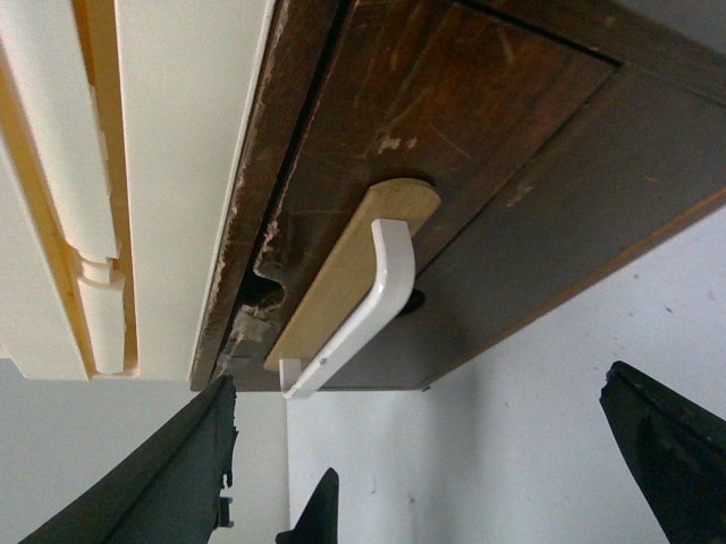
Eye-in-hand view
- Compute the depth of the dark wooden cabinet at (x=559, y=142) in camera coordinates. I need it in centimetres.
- Estimated at 15.4 centimetres.
